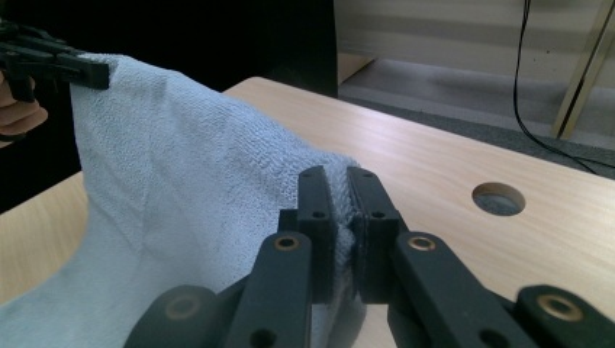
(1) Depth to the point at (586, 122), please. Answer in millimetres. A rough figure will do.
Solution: 1314
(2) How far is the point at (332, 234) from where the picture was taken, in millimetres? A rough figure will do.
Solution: 78
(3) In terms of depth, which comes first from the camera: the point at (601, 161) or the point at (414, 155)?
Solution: point at (414, 155)
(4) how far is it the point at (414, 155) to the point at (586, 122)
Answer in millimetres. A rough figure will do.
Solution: 1388
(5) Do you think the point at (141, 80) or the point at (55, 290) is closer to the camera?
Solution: point at (141, 80)
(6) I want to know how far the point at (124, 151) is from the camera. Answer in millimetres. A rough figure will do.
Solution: 269
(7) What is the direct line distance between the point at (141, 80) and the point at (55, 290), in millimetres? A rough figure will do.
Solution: 247
